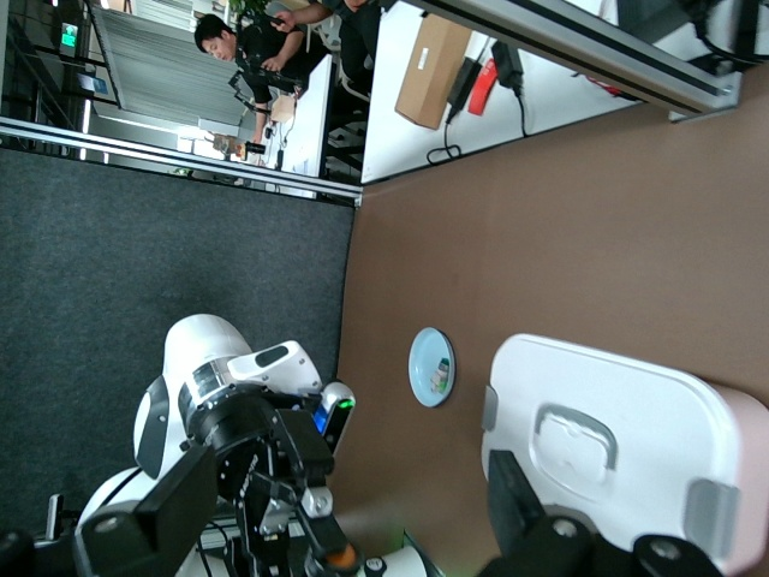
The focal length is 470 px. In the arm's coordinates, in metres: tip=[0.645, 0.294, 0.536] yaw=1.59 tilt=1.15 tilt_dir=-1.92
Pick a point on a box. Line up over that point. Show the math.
Box: at (625, 439)
Going straight down, the gripper lands: right of the picture
Error right in the picture ~ -0.187 m
Error up in the picture ~ -0.028 m
Picture right, in the arm's axes = (cos(yaw), sin(yaw)) = (cos(1.59), sin(1.59)) = (-0.019, 1.000)
Picture up, in the arm's axes = (-sin(yaw), cos(yaw)) = (-1.000, -0.019)
Move = error right * picture right + error up * picture up = -0.187 * (-0.019, 1.000) + (-0.028) * (-1.000, -0.019) = (0.032, -0.186) m
New position = tip + move = (0.645, 0.294) + (0.032, -0.186) = (0.677, 0.108) m
Distance to move = sqrt(0.032**2 + (-0.186)**2) = 0.189 m
Already lined up (within 0.02 m)? 0.189 >= 0.02, so no
